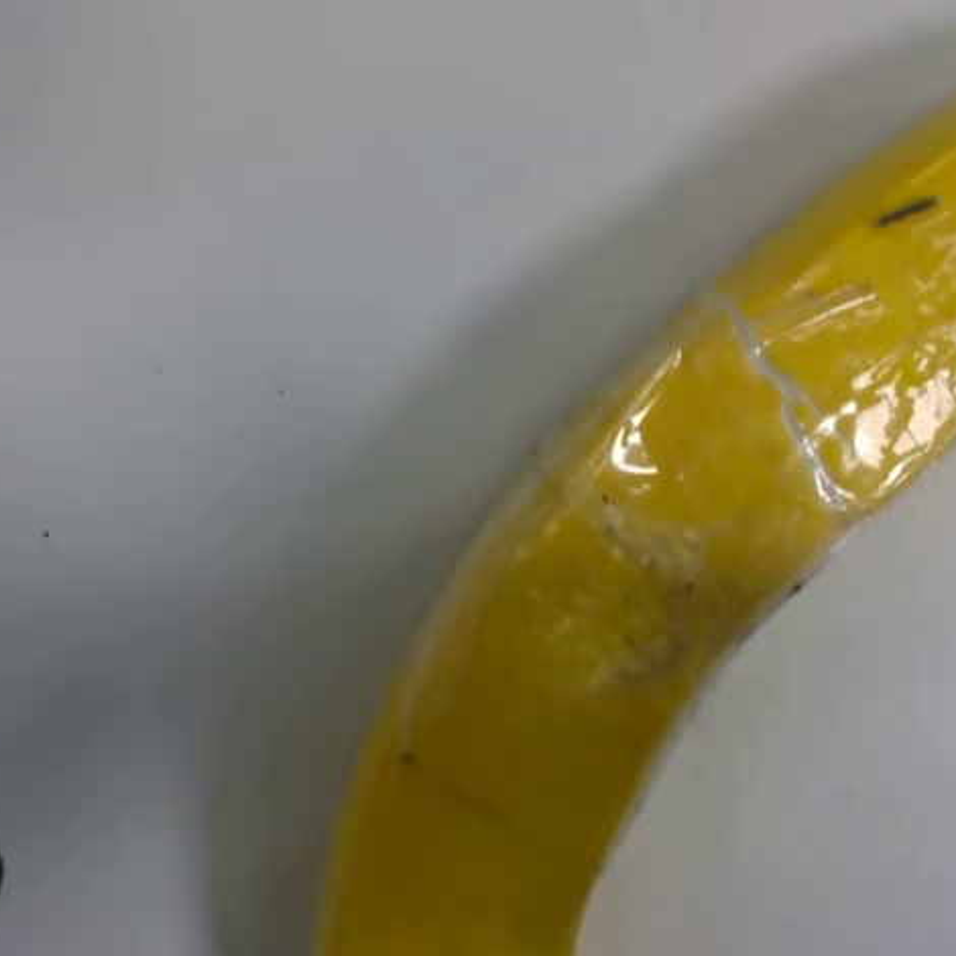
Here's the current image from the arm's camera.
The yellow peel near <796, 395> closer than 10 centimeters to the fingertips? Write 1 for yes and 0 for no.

1

